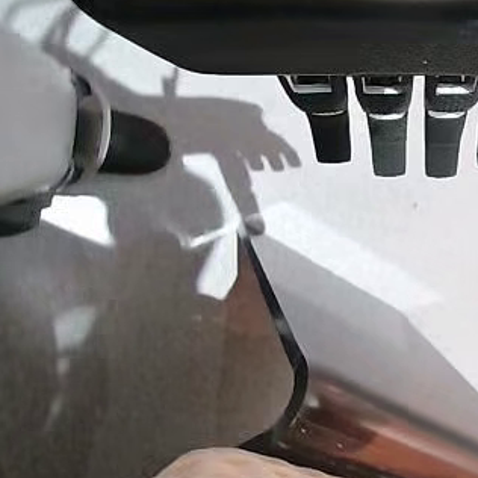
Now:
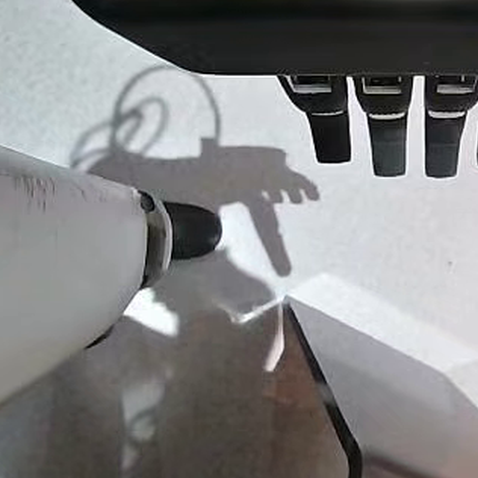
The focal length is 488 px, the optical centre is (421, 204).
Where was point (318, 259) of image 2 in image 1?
[279, 187]
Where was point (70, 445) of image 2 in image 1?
out of view
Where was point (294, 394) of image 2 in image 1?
[246, 323]
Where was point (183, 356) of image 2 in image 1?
[127, 276]
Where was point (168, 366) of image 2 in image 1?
[110, 285]
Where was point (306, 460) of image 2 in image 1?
[255, 388]
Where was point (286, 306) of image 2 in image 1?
[243, 236]
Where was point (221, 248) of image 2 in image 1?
[170, 167]
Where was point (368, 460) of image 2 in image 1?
[315, 377]
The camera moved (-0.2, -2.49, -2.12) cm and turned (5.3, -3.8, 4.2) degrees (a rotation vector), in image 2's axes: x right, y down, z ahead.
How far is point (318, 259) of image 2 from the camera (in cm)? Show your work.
In image 1: (279, 187)
Lens distortion: small
With the camera's turn undone = (279, 187) rotated by (-5.3, 3.8, -4.2) degrees = (314, 241)
Shift in y = 241 - 259 = -18 px
Pixels from centre = 241 - 204 = 37 px
Depth = (focal length · move down - pixels from centre · move ahead) / shift = (488 · (-2.49) - 37 · (-2.12)) / (-18) = (-1215.12 - (-78.44)) / (-18) = -1136.68 / (-18) = 63.1 cm
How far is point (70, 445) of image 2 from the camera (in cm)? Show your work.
In image 1: out of view, so can't triangulate
Depth ≈ 47.1 cm
